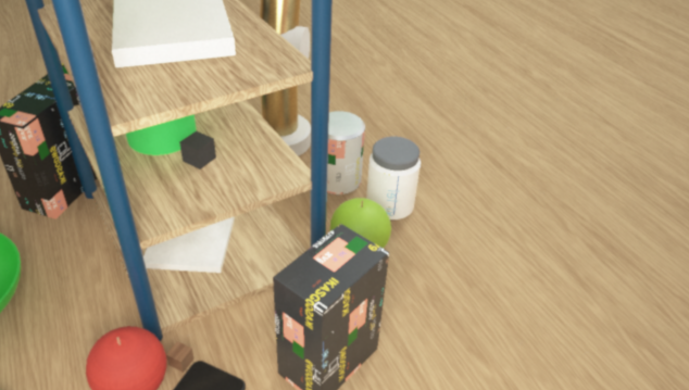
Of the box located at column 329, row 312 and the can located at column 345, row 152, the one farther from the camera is the can.
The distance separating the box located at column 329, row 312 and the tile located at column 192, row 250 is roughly 30.6 cm.
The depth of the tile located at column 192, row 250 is 80.9 cm.
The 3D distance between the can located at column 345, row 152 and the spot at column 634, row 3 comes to 105.6 cm.
